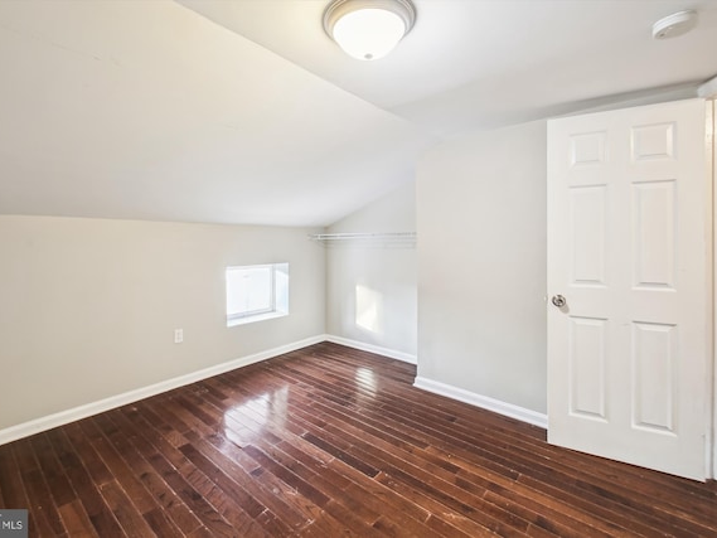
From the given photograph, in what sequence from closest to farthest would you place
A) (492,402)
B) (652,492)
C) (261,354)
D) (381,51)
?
(381,51) → (652,492) → (492,402) → (261,354)

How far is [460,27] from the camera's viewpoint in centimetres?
140

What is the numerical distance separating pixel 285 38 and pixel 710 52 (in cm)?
192

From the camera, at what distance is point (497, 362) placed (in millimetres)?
2702

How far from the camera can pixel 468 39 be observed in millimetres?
1481

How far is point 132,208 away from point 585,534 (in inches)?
130

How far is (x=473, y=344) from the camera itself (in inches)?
111

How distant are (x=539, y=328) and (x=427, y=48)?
194cm

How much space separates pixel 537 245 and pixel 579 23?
1.40m

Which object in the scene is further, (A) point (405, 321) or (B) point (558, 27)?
(A) point (405, 321)

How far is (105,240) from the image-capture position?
261 centimetres

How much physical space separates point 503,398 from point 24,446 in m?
3.30

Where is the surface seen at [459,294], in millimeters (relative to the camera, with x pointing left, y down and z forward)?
(-814, 206, 2873)

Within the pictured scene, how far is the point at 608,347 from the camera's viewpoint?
6.97ft

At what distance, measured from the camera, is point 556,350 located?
2.24 m

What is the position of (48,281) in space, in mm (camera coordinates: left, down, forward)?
(2200, 90, 2363)

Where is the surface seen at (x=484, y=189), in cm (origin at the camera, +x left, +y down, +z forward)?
(-95, -60, 269)

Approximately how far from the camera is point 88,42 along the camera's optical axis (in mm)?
1292

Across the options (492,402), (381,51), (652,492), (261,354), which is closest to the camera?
(381,51)

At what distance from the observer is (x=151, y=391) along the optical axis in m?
2.90

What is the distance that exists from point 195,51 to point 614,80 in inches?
82.4

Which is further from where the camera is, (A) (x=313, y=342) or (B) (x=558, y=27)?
(A) (x=313, y=342)
